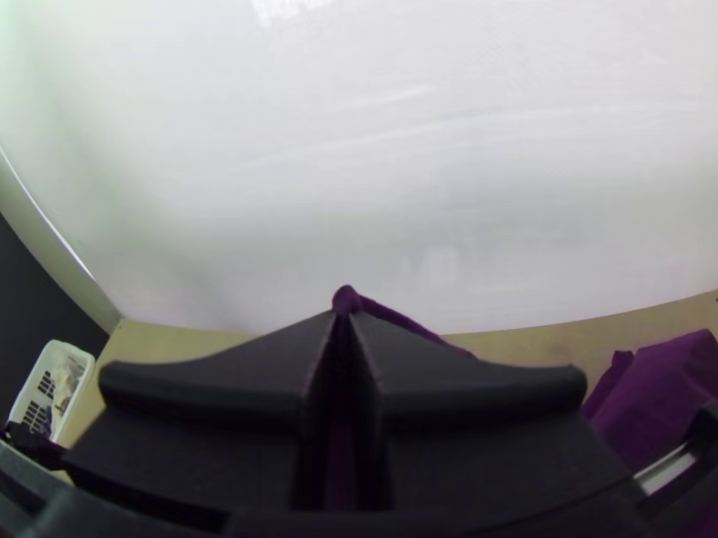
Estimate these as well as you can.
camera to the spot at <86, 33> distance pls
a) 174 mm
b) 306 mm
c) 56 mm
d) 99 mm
b
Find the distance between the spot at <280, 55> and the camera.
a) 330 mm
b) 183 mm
a
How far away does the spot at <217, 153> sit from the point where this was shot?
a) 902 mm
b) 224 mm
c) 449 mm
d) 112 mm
c
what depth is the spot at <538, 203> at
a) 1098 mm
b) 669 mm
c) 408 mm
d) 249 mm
c
